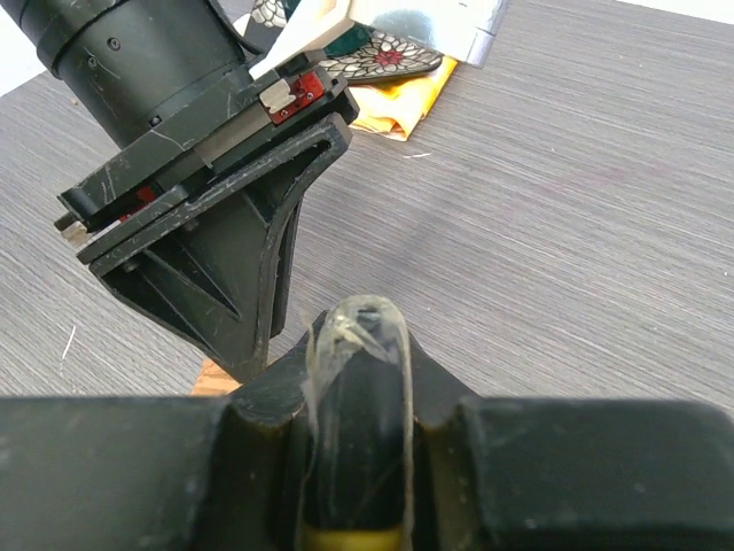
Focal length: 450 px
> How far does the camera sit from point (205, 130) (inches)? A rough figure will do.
5
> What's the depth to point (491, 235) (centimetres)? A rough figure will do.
33
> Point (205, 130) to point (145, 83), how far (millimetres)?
26
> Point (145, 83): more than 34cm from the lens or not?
No.
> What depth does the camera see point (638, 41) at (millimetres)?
450
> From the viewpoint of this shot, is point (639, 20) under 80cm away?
Yes.
